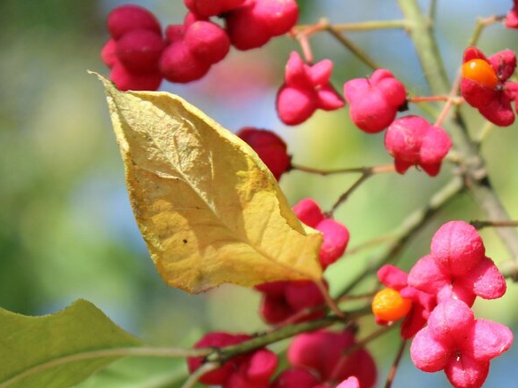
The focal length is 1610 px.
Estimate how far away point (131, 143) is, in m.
0.22
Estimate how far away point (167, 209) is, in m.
0.23
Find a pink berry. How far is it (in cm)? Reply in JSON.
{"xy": [459, 344], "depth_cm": 21.9}
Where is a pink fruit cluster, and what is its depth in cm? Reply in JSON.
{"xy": [195, 30], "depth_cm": 25.2}
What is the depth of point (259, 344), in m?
0.25
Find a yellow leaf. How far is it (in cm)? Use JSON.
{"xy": [206, 197], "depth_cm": 22.9}
